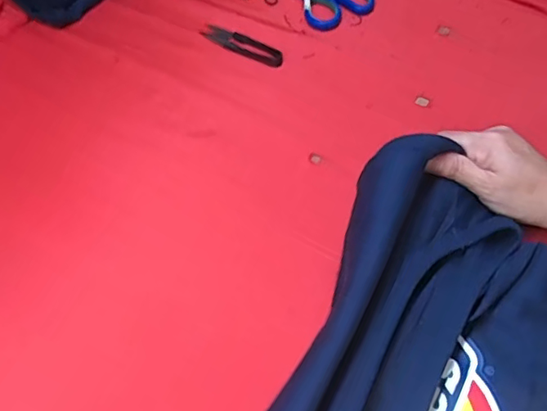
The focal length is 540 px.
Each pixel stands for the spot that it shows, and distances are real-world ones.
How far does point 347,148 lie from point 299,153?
0.141ft

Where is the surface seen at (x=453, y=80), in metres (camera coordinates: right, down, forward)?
(0.175, -0.121, 0.527)

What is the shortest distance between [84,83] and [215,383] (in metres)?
0.346

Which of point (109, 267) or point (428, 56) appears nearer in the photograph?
point (109, 267)

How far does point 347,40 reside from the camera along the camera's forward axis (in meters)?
0.561

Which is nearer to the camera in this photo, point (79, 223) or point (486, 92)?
point (79, 223)

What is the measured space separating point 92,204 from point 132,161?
0.180 ft

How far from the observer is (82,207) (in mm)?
482

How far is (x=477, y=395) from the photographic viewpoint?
377 mm

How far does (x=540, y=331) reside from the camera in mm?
386

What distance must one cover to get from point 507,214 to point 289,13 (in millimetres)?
325

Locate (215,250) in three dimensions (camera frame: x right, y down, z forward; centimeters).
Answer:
(-4.8, 3.7, 44.3)

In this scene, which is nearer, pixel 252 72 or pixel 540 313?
pixel 540 313

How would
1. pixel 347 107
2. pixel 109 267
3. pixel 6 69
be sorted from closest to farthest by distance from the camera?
1. pixel 109 267
2. pixel 347 107
3. pixel 6 69

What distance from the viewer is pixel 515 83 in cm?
52.3

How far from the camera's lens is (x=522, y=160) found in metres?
0.397

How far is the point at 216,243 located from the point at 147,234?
6.3cm

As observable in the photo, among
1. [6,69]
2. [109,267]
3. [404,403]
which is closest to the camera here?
[404,403]

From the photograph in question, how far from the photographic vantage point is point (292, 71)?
55.0 centimetres

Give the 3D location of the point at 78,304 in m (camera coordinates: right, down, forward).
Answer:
(-0.159, 0.081, 0.433)

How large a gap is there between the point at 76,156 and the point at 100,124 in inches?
1.63

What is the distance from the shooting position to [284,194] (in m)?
0.465

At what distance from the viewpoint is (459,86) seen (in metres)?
0.524
